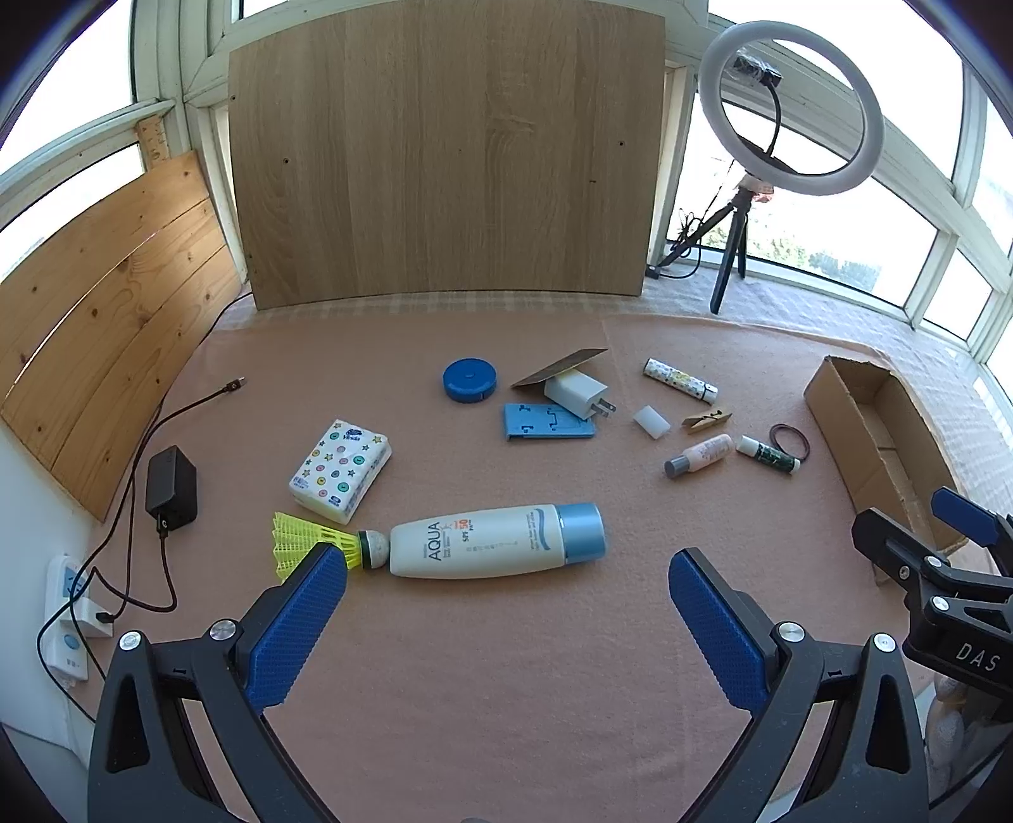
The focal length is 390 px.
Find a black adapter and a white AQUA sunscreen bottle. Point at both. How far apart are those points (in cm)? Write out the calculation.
Black adapter: pixel (174, 470), depth ≈ 24.5 cm
White AQUA sunscreen bottle: pixel (522, 538), depth ≈ 23.9 cm
Difference in the image plane ≈ 30.2 cm
Depth difference = 24.5 - 23.9 = 0.6 cm
Distance = √(difference in the image plane² + depth difference²) = √(30.2² + 0.6²) = 30.2 cm
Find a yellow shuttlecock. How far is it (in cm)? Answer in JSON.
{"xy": [297, 535], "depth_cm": 21.0}
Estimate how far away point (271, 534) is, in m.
0.258
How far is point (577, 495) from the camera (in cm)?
29.2
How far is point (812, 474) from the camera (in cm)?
30.3
